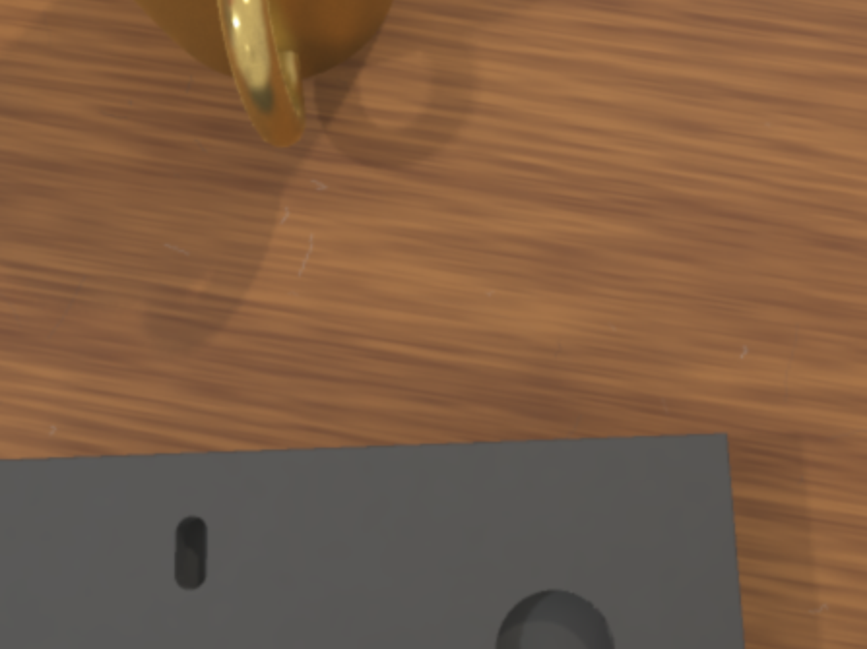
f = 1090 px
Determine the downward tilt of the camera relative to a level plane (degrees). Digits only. 76
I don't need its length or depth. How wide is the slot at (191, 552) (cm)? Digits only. 0.7
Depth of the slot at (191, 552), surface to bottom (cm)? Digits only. 0.8
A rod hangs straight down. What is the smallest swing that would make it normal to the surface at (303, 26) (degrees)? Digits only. 86
